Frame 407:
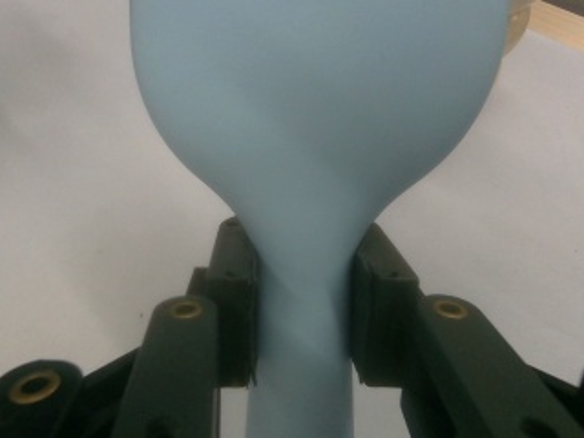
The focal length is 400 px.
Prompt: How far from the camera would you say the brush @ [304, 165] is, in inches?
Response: The camera is 3.1 inches from the brush @ [304, 165].

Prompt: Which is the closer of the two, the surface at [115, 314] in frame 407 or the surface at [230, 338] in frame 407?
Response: The surface at [230, 338] in frame 407, I think.

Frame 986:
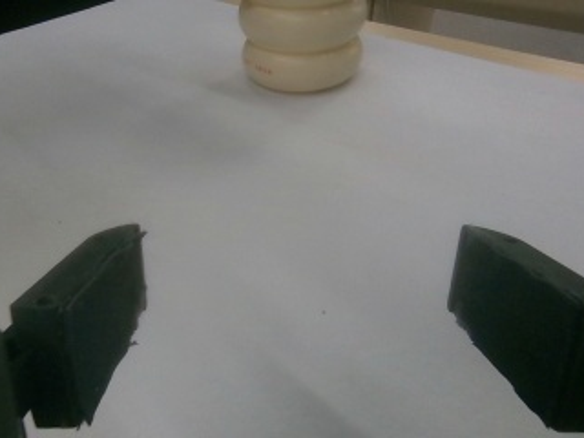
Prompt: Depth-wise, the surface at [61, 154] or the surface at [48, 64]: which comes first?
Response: The surface at [61, 154].

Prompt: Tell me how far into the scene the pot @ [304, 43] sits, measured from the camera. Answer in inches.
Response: Depth: 11.8 inches.

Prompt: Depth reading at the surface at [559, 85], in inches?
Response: 13.3 inches from the camera.

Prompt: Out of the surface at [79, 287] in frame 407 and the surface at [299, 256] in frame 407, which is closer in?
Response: The surface at [299, 256] in frame 407 is the nearer one.

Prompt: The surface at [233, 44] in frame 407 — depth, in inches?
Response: Maybe 2.7 inches.

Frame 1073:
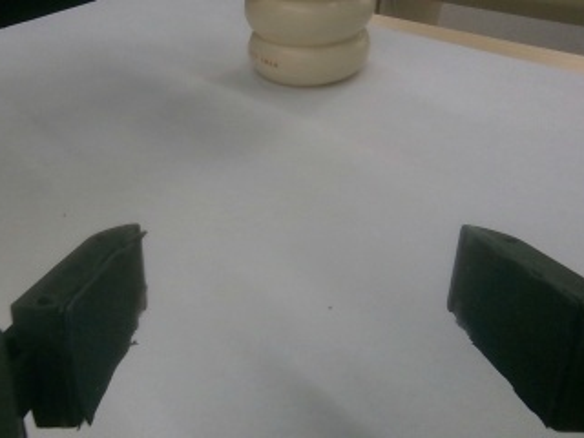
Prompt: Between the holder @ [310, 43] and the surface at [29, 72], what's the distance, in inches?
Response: 10.9 inches or so.

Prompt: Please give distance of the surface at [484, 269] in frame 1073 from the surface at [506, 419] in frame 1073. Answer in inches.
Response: Close to 3.5 inches.

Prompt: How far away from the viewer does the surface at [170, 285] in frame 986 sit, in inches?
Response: The depth is 7.4 inches.

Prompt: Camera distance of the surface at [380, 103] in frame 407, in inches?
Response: Around 3.0 inches.

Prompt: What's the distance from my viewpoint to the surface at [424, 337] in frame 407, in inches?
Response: That's 2.7 inches.

